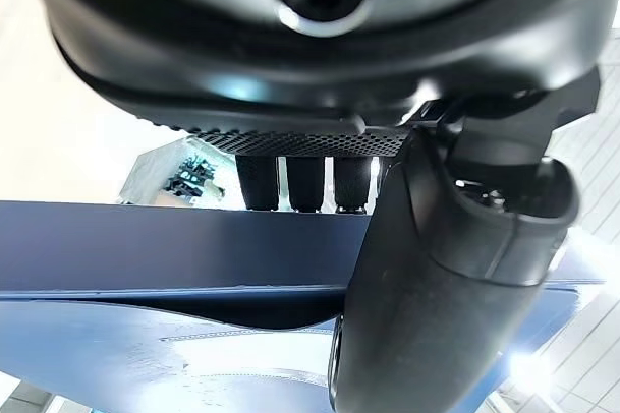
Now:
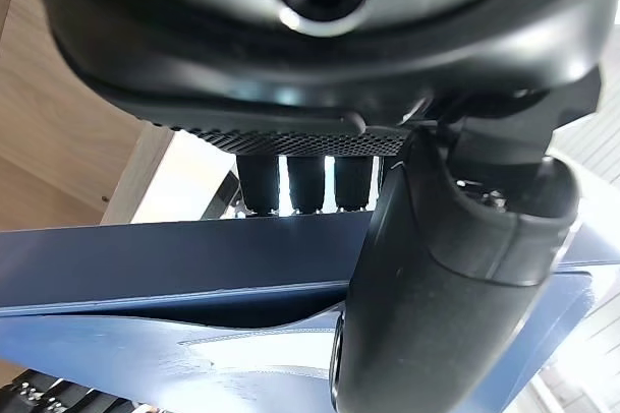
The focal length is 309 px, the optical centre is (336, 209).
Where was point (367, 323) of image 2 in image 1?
on the gripper
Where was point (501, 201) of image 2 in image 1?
on the gripper
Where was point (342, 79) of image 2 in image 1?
on the gripper
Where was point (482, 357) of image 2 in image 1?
on the gripper
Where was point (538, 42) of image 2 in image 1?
on the gripper
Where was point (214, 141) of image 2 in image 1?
on the gripper
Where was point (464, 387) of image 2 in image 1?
on the gripper
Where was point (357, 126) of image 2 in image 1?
on the gripper
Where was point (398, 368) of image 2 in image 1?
on the gripper
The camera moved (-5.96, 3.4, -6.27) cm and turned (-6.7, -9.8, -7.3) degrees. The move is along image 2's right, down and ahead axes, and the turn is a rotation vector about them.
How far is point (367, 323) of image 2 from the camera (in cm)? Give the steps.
Same point in image 1: it moves with the camera, so can't triangulate
Estimated depth ≈ 7.0 cm
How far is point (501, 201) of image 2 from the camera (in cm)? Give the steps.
Same point in image 1: it moves with the camera, so can't triangulate
Estimated depth ≈ 5.4 cm
